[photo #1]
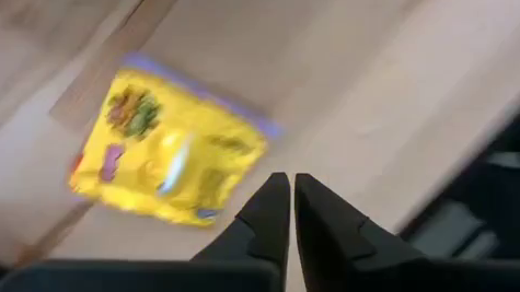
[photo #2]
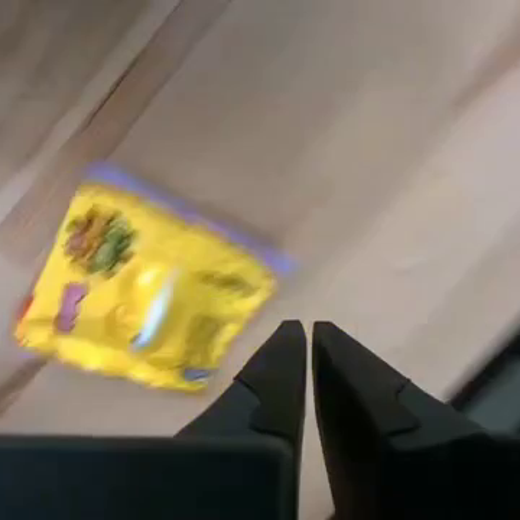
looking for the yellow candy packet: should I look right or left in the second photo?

left

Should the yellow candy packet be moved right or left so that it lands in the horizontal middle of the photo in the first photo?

right

